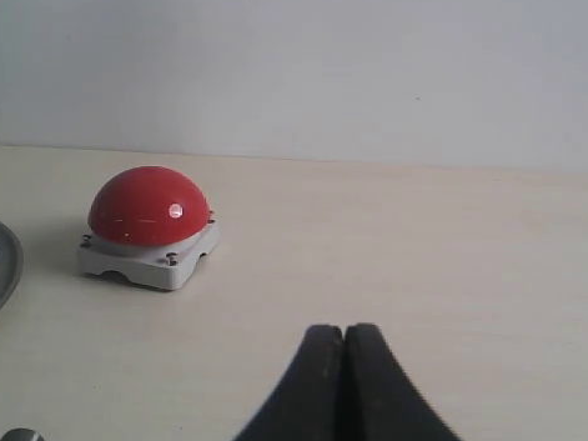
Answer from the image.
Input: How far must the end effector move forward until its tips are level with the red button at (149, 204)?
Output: Looks like 0.328m.
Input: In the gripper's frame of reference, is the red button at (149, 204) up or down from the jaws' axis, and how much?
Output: Move 0.090m down.
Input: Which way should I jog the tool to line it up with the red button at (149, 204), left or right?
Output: Left!
